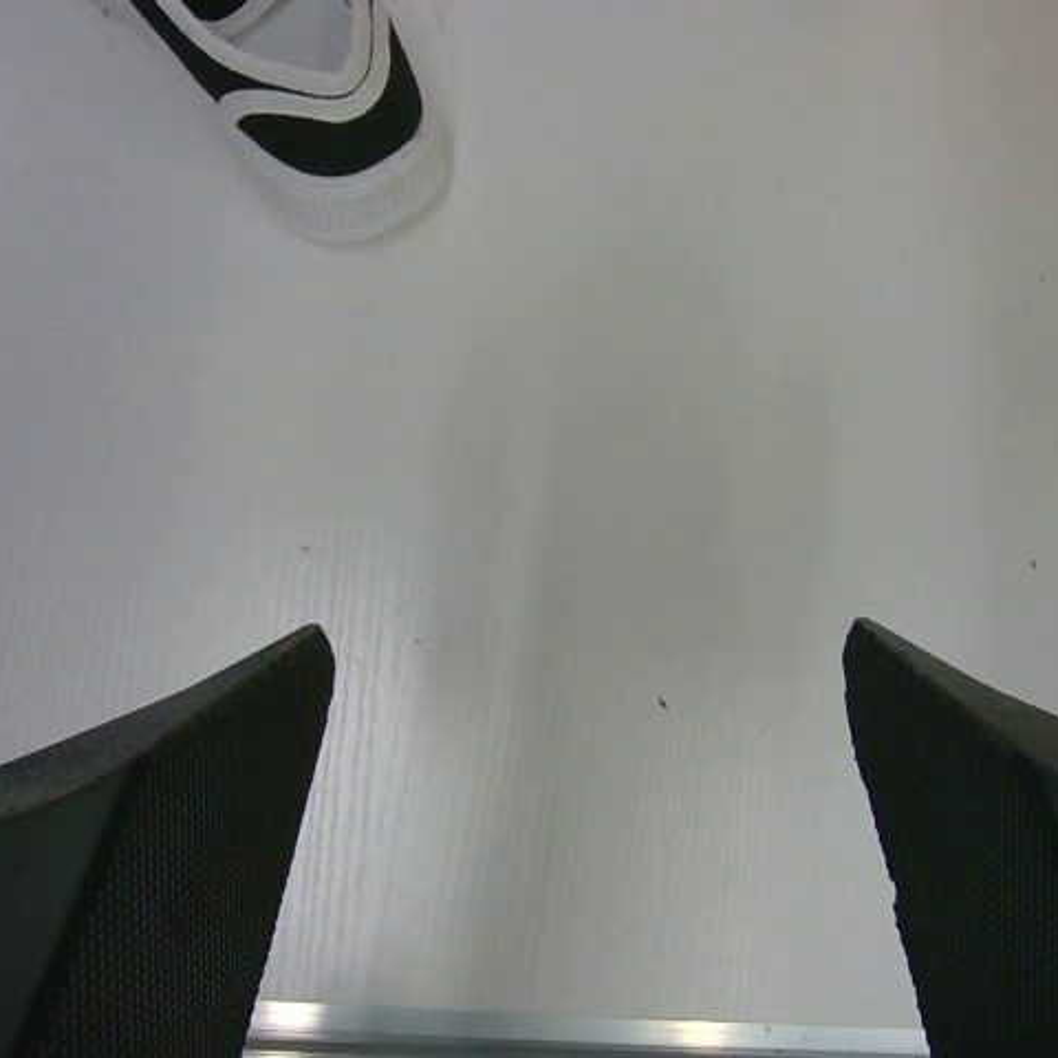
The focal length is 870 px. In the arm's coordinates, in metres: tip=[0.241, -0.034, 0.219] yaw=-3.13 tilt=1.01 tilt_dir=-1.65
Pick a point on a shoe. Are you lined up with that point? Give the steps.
Shoe: pixel (309, 82)
Going straight down, the gripper lands at: (509, 642)
Offset right in the image ~ -0.074 m
Offset up in the image ~ 0.187 m
Image right, in the arm's axes = (cos(yaw), sin(yaw)) = (cos(-3.13), sin(-3.13)) = (-1.000, -0.012)
Image up, in the arm's axes = (-sin(yaw), cos(yaw)) = (0.012, -1.000)
Move = offset right * image right + offset up * image up = -0.074 * (-1.000, -0.012) + 0.187 * (0.012, -1.000) = (0.076, -0.186) m
New position = tip + move = (0.241, -0.034) + (0.076, -0.186) = (0.317, -0.220) m
Length of the move = sqrt(0.076**2 + (-0.186)**2) = 0.201 m
Lined up (within 0.02 m)? 0.201 >= 0.02, so no
